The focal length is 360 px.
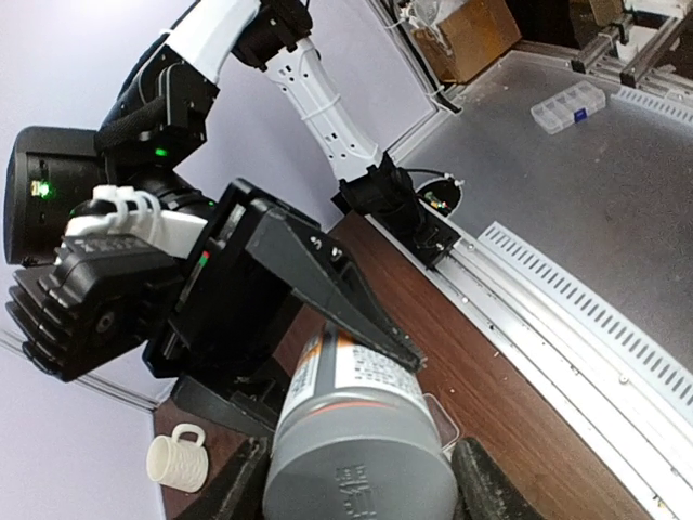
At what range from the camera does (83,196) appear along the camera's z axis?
0.145 metres

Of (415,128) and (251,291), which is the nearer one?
(251,291)

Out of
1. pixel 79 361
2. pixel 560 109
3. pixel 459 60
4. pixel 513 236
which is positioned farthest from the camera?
pixel 459 60

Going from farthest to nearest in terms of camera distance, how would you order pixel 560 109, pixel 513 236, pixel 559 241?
pixel 560 109 > pixel 513 236 > pixel 559 241

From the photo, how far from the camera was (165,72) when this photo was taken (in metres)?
0.184

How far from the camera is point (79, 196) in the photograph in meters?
0.143

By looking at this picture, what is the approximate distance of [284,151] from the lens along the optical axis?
65.2 centimetres

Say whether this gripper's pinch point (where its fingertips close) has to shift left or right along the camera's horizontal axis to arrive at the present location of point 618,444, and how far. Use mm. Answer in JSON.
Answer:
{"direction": "right", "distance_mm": 260}

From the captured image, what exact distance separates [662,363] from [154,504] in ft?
3.000

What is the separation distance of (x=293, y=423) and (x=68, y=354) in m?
0.062

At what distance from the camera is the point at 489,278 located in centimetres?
46.1

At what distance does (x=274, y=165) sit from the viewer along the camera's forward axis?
65.9 centimetres

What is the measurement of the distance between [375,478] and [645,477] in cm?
35.2

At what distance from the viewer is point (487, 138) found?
595mm

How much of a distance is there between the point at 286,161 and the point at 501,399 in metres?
0.546

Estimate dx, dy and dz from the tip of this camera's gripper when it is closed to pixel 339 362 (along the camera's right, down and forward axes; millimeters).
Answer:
(-7, -24, 22)

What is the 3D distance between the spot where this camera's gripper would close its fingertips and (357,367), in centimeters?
2.9

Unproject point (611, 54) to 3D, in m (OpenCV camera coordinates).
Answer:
(0.502, -0.427, 0.511)

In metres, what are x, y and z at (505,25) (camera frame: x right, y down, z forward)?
(0.340, -0.563, 0.659)

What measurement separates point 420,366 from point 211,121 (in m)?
0.595

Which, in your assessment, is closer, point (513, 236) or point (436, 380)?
point (436, 380)

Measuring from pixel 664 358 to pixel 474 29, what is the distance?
0.713 metres

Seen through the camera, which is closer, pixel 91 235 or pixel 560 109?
pixel 91 235

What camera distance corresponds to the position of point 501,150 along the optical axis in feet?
1.843

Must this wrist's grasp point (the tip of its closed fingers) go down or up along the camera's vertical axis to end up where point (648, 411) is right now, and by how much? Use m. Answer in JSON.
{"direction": "down", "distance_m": 0.087}

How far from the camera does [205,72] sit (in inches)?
8.96

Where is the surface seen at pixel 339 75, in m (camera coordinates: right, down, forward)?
(-0.032, -0.364, 0.612)
